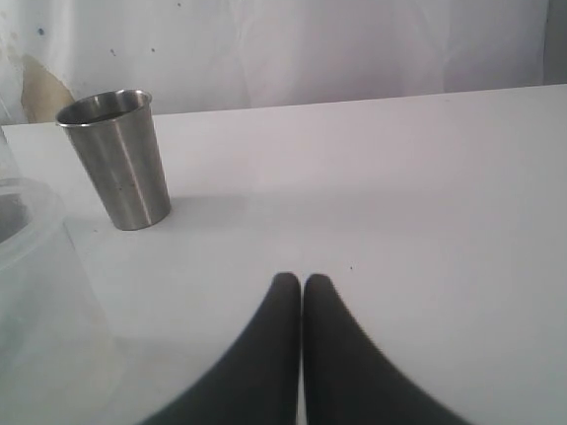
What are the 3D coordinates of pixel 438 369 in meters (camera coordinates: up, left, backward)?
(-0.089, -0.088, -0.279)

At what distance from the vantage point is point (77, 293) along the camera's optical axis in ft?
0.926

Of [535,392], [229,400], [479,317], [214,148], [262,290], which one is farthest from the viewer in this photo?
[214,148]

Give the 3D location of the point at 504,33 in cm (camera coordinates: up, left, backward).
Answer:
(25.6, -31.5, -68.2)

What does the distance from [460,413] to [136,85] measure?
0.776 meters

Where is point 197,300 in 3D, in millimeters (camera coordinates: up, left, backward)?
(-65, 64, -367)

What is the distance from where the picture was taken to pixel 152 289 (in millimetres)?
388

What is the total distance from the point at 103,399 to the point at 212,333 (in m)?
0.075

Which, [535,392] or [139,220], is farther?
[139,220]

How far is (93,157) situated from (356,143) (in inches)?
12.02

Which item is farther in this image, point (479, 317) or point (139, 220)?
point (139, 220)

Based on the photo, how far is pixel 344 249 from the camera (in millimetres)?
393

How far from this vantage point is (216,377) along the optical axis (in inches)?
2.97

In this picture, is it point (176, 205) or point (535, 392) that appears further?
point (176, 205)

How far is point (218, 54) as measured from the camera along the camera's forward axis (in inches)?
31.21

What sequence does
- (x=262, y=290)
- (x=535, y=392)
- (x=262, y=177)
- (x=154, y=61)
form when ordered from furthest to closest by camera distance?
1. (x=154, y=61)
2. (x=262, y=177)
3. (x=262, y=290)
4. (x=535, y=392)

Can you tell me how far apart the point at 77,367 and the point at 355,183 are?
0.300m

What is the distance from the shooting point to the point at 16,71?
908mm

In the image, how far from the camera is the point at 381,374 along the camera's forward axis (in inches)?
3.01

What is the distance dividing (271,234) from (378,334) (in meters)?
0.152

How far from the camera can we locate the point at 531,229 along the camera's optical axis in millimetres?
378

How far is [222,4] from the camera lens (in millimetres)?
745

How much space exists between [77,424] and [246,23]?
62.7 cm
